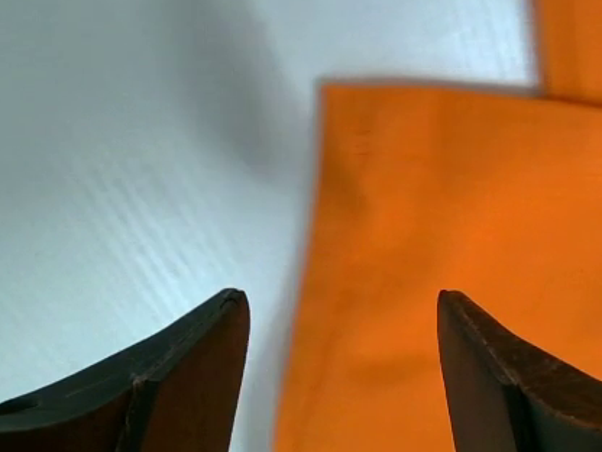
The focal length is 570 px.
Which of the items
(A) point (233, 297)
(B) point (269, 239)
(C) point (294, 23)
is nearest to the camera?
(A) point (233, 297)

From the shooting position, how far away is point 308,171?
0.183 m

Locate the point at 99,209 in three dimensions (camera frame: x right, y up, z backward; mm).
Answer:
(-62, 5, -184)

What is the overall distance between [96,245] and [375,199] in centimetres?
9.2

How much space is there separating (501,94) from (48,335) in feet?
0.568

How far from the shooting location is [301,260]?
198 millimetres

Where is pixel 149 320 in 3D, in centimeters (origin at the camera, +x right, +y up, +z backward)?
(-5.3, -3.3, -20.5)

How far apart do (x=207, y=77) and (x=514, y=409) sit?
0.420 ft

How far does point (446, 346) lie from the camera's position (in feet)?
0.440

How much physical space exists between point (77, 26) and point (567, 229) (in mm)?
166

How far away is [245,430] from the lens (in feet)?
0.766

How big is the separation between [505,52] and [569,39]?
0.020m

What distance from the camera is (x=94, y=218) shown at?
18.6 centimetres

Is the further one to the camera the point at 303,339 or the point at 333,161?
the point at 303,339

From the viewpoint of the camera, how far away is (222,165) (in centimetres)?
18.0

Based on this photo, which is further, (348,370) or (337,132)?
(348,370)

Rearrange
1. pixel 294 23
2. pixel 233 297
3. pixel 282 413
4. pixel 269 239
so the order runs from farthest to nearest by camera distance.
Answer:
1. pixel 282 413
2. pixel 269 239
3. pixel 294 23
4. pixel 233 297

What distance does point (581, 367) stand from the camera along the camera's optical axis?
0.220 m

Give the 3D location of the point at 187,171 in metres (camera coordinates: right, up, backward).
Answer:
(-0.035, 0.017, -0.181)

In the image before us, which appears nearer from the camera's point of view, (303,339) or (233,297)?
(233,297)

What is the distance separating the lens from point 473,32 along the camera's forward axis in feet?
0.545

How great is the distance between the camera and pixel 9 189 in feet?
0.589
